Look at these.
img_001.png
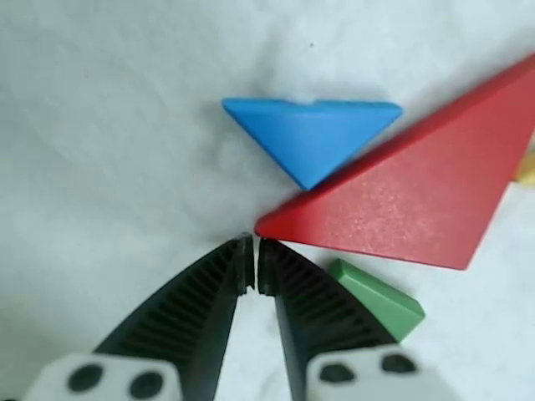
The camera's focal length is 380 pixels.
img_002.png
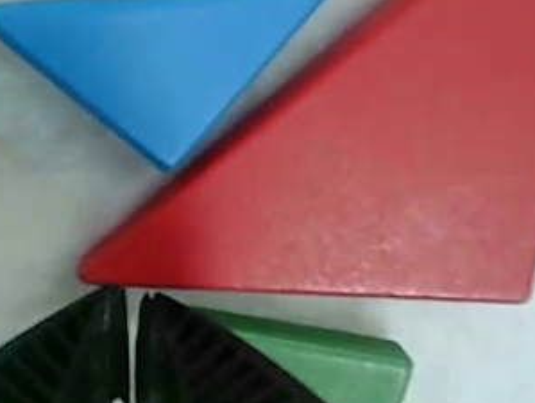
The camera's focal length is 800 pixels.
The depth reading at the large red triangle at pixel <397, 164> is 12.2cm.
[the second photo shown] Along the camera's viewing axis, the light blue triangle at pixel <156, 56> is 10.8cm out.
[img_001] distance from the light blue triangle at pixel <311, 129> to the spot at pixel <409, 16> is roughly 3.9cm
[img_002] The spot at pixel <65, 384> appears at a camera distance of 10.1cm.
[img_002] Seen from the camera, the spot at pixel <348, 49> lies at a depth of 11.8cm.
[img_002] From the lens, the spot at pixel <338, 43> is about 12.1cm away.
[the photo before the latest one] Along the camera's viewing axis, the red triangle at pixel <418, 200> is 11.1cm out.
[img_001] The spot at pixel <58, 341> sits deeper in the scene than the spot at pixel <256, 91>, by 3.2cm.
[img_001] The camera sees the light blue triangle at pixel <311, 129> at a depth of 10.0cm.
